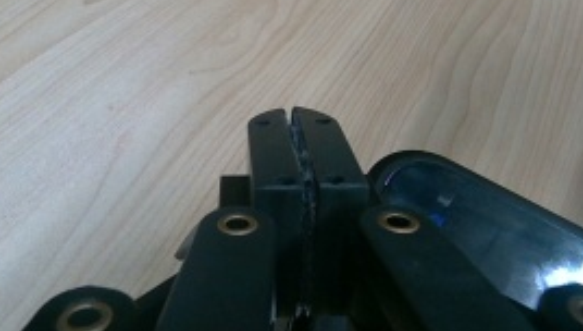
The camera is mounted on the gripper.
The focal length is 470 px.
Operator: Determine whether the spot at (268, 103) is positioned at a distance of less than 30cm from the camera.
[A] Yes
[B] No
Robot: A
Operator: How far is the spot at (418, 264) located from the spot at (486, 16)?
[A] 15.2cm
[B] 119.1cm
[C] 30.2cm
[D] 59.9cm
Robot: C
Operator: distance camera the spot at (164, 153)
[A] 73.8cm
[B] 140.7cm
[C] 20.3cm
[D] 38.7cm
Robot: C
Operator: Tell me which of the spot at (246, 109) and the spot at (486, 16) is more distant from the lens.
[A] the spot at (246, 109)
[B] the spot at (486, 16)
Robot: B
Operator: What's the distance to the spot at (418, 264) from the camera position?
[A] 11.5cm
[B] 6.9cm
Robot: B
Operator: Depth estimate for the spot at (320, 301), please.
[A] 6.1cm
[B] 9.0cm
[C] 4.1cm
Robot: B
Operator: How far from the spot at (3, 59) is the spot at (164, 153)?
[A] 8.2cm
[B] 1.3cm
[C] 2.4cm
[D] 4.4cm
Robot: A
